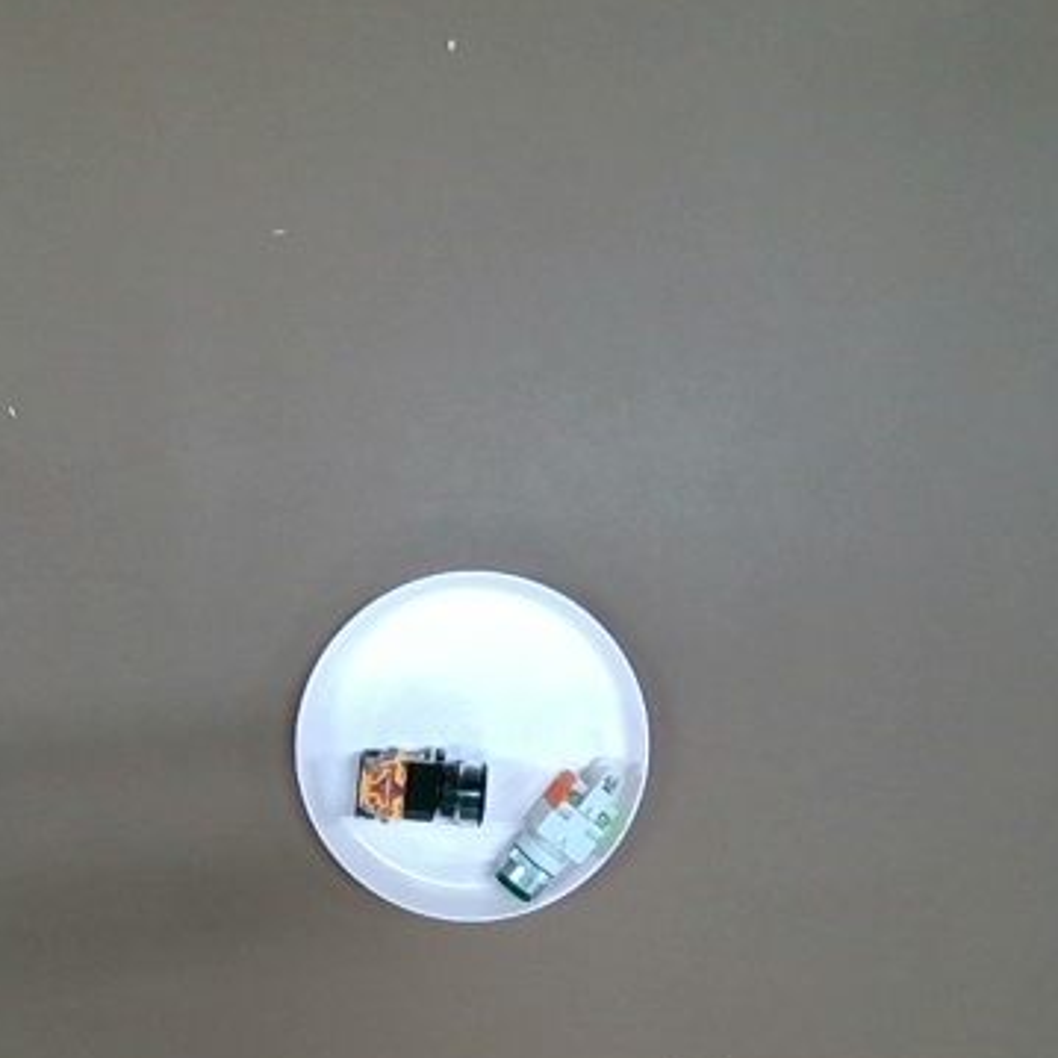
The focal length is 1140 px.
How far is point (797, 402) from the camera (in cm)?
59.6
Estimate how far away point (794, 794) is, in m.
0.615
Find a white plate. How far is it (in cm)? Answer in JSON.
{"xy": [481, 664], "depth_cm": 60.4}
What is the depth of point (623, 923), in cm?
62.1
